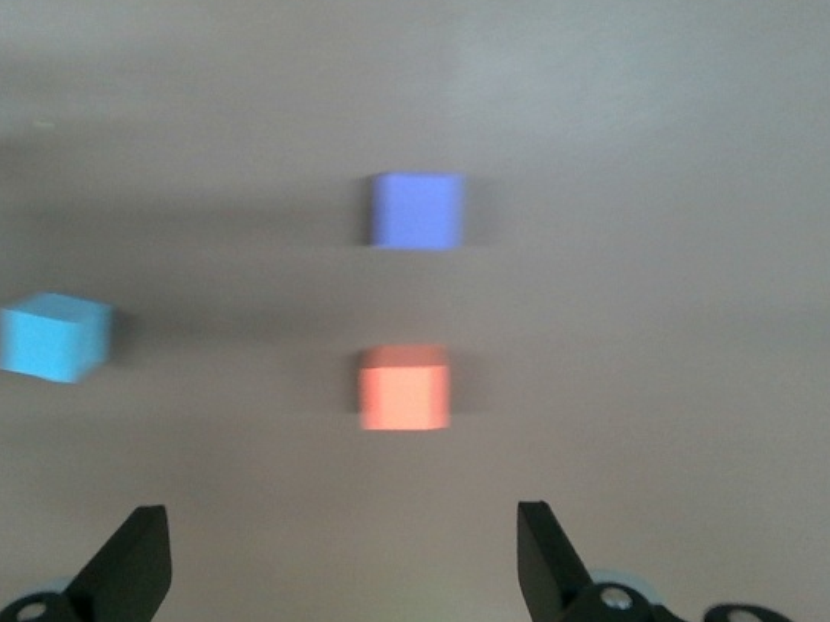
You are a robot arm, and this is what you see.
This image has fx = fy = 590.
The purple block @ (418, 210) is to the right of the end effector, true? Yep.
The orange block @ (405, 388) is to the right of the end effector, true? Yep.
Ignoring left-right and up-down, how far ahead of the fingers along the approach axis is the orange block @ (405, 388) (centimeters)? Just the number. 35.8
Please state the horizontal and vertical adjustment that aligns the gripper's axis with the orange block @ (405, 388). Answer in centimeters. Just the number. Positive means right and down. 3.4, 6.4
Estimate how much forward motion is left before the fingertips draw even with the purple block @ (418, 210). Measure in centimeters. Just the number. 33.4
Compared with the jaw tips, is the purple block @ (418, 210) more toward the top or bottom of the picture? Top.
